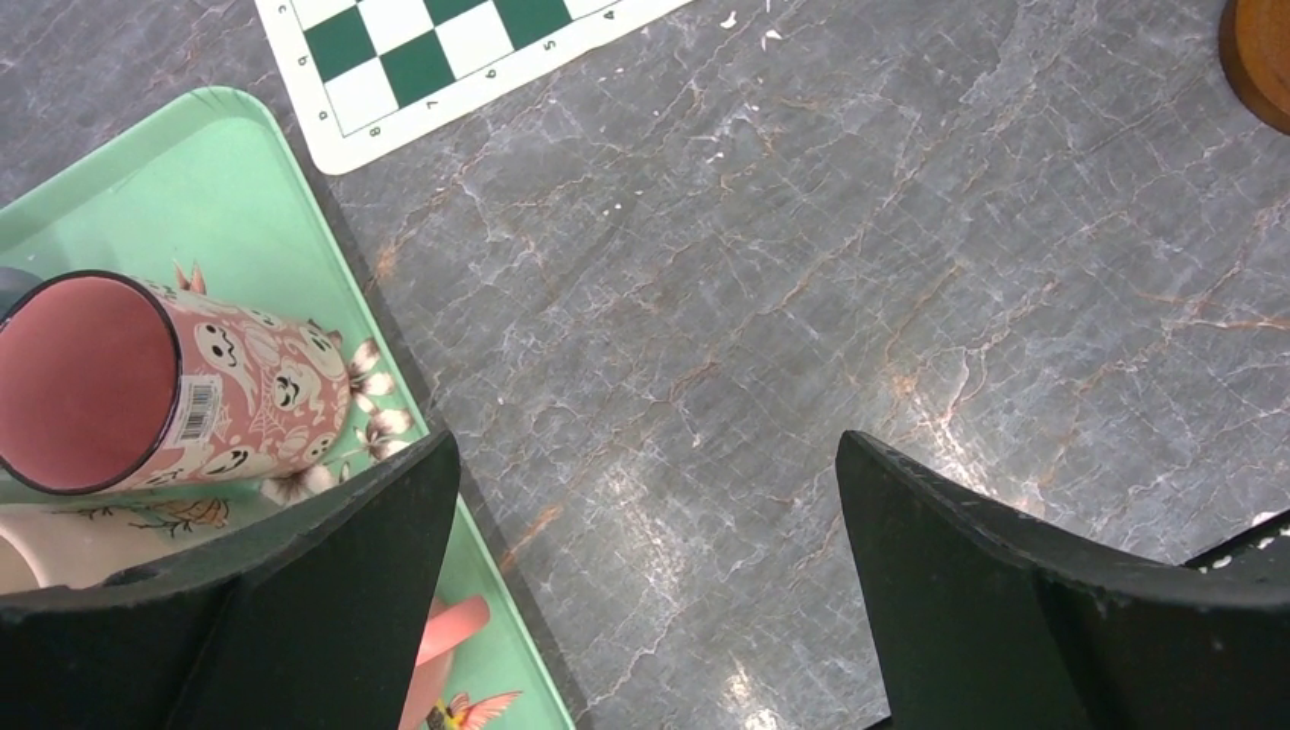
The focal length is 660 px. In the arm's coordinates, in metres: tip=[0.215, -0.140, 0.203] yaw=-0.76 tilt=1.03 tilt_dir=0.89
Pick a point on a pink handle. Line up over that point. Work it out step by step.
Pink handle: at (454, 624)
Spot straight below the gripper: (700, 455)
Offset right in the image ≈ -0.092 m
Offset up in the image ≈ -0.066 m
Image right, in the arm's axes = (cos(yaw), sin(yaw)) = (cos(-0.76), sin(-0.76)) = (0.725, -0.689)
Image up, in the arm's axes = (-sin(yaw), cos(yaw)) = (0.689, 0.725)
Move = offset right × image right + offset up × image up = -0.092 × (0.725, -0.689) + (-0.066) × (0.689, 0.725) = (-0.112, 0.016) m
New position = tip + move = (0.215, -0.140) + (-0.112, 0.016) = (0.103, -0.124) m
Length of the move = √((-0.112)² + 0.016²) = 0.113 m
Already lined up (within 0.02 m)? 0.113 ≥ 0.02, so no
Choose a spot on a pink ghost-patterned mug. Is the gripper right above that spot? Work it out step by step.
Pink ghost-patterned mug: at (203, 406)
Spot straight below the gripper: (700, 455)
Offset right in the image ≈ -0.186 m
Offset up in the image ≈ 0.018 m
Image right, in the arm's axes = (cos(yaw), sin(yaw)) = (cos(-0.76), sin(-0.76)) = (0.725, -0.689)
Image up, in the arm's axes = (-sin(yaw), cos(yaw)) = (0.689, 0.725)
Move = offset right × image right + offset up × image up = -0.186 × (0.725, -0.689) + 0.018 × (0.689, 0.725) = (-0.122, 0.141) m
New position = tip + move = (0.215, -0.140) + (-0.122, 0.141) = (0.093, 0.001) m
Length of the move = √((-0.122)² + 0.141²) = 0.186 m
Lined up (within 0.02 m)? 0.186 ≥ 0.02, so no
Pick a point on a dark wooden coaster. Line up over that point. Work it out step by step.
Dark wooden coaster: at (1255, 38)
Spot straight below the gripper: (700, 455)
Offset right in the image ≈ 0.270 m
Offset up in the image ≈ 0.197 m
Image right, in the arm's axes = (cos(yaw), sin(yaw)) = (cos(-0.76), sin(-0.76)) = (0.725, -0.689)
Image up, in the arm's axes = (-sin(yaw), cos(yaw)) = (0.689, 0.725)
Move = offset right × image right + offset up × image up = 0.270 × (0.725, -0.689) + 0.197 × (0.689, 0.725) = (0.331, -0.043) m
New position = tip + move = (0.215, -0.140) + (0.331, -0.043) = (0.546, -0.183) m
Length of the move = √(0.331² + (-0.043)²) = 0.334 m
Already lined up (within 0.02 m)? 0.334 ≥ 0.02, so no
